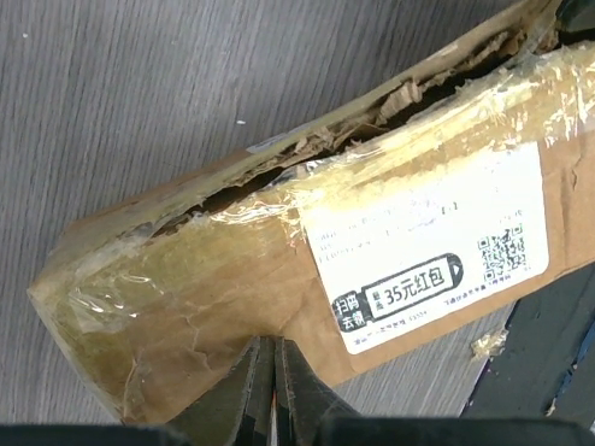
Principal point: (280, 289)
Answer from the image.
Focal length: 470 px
> In cm, what is the displacement from the camera's optical center to the white printed shipping label? Use the axes x right, y up, z backward.
(5.3, 1.5, -14.7)
> Where would the QR code be in the camera's coordinate system (x right, y up, z backward)? Give x, y, z in cm.
(7.2, 1.2, -15.3)
